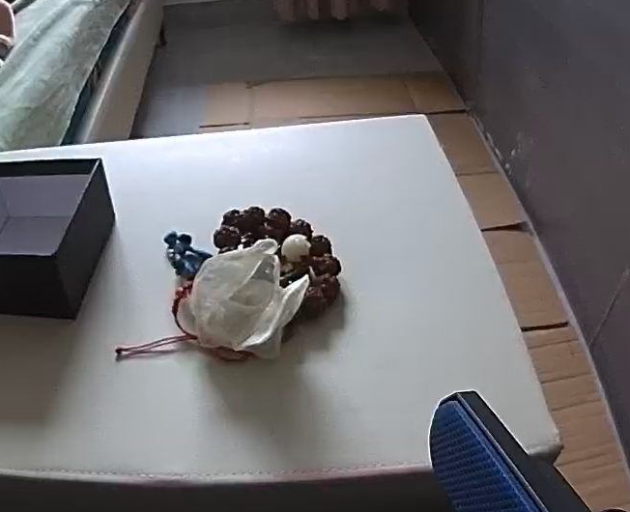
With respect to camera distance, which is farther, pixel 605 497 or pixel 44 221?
pixel 605 497

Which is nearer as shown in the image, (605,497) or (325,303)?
(325,303)

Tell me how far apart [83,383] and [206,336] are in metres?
0.081

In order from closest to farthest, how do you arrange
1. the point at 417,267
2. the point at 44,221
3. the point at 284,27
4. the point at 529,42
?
the point at 417,267, the point at 44,221, the point at 529,42, the point at 284,27

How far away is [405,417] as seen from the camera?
0.316 meters

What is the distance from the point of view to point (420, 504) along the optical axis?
0.306m

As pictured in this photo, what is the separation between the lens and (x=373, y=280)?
0.397m

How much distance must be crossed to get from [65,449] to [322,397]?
0.146 metres

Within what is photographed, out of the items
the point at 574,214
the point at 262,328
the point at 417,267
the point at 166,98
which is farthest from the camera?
the point at 166,98

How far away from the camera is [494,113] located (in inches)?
49.53

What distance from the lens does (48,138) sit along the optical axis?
2.297ft

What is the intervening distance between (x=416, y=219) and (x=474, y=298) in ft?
0.287

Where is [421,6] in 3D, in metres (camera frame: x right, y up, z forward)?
(0.358, 0.752, 1.710)

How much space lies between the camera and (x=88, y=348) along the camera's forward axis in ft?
1.162

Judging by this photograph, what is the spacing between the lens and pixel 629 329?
765 mm

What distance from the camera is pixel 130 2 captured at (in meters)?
1.307

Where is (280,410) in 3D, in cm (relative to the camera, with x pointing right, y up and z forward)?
(-1.7, -8.5, 32.3)

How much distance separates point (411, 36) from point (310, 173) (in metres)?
1.456

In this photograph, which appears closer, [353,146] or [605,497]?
[353,146]

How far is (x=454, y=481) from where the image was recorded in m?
0.105

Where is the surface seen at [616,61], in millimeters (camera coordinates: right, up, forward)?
(441, 259, 735)

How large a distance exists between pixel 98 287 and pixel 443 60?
140.2 cm

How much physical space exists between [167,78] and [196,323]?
55.80 inches
